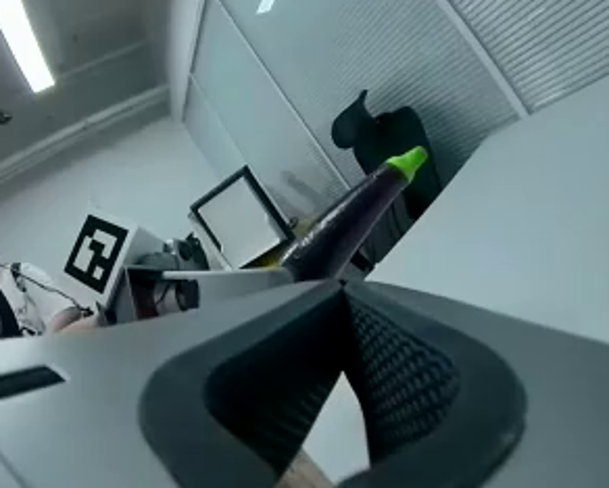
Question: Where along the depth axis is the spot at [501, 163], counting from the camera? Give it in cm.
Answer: Around 69.7 centimeters.

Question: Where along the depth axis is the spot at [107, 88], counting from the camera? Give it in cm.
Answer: Around 347.6 centimeters.

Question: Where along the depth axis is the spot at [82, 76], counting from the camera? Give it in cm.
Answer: Around 306.0 centimeters.

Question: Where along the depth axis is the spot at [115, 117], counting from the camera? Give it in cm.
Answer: Around 328.3 centimeters.

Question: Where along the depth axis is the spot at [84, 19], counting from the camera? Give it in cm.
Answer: Around 251.2 centimeters.

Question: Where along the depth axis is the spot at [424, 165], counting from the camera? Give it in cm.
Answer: Around 105.7 centimeters.

